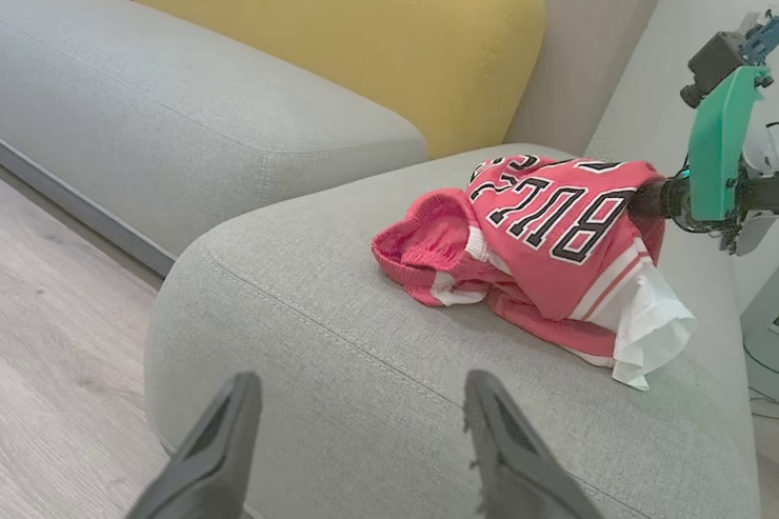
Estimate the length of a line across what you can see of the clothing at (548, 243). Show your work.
Actual size ≈ 13.6 cm
Endpoints: (517, 324), (582, 159)
Size in the image = √((582 − 517)² + (324 − 159)²) = 177 px
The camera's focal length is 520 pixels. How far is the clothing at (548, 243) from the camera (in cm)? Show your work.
Distance from the camera = focal length × actual size / size in the image = 520 × 13.6 / 177 = 40.0 cm
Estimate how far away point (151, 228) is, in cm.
84.0
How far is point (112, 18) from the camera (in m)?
1.026
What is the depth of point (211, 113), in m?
0.763
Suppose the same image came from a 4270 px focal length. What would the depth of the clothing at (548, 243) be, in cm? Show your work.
Distance from the camera = focal length × actual size / size in the image = 4270 × 13.6 / 177 = 328.1 cm
